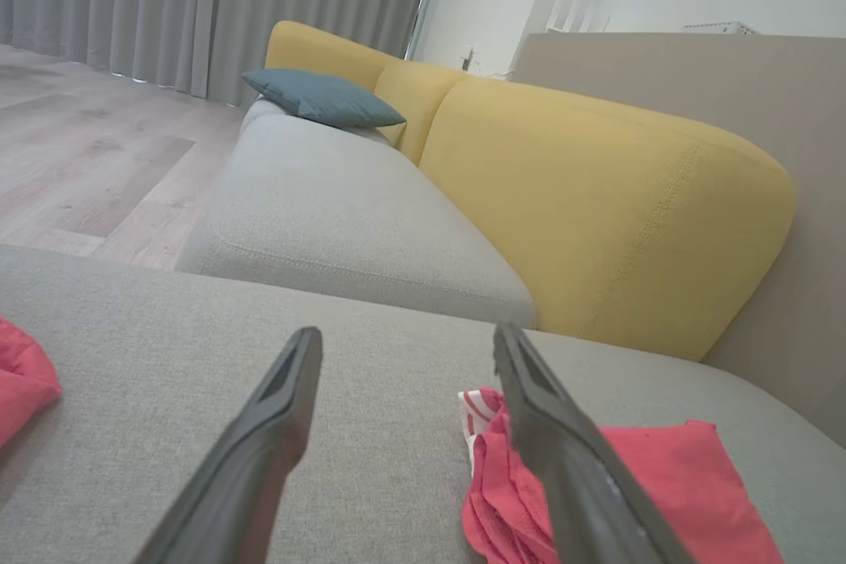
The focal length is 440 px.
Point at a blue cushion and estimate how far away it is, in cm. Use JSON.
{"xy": [319, 97], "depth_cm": 154.2}
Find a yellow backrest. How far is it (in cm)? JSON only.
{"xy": [629, 204], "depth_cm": 65.5}
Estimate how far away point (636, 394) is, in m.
0.445
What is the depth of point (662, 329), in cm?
71.9
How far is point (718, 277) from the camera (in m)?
0.686
